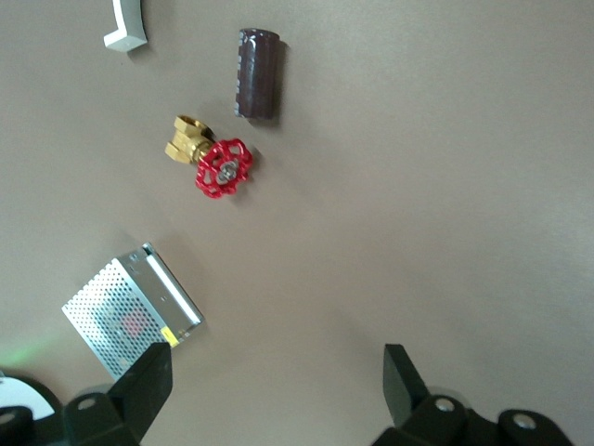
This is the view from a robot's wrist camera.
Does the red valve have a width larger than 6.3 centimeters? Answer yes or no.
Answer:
No.
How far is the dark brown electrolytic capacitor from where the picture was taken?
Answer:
25.5 centimeters.
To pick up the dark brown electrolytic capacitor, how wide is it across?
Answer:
2.7 centimeters.
